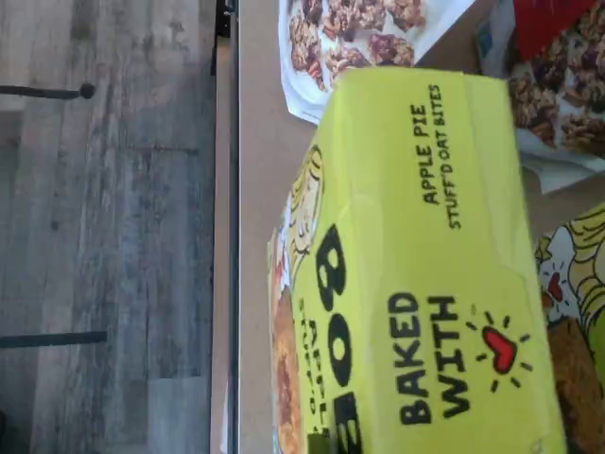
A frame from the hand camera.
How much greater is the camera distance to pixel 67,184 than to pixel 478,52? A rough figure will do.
Depth difference is 0.67 m.
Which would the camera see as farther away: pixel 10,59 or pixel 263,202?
Pixel 10,59 is further away.
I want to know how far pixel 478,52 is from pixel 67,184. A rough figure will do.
~0.86 m
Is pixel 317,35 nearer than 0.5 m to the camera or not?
Yes.
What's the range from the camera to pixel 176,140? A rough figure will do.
About 1.09 m.
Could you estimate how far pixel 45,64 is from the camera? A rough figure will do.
Close to 1.10 m.
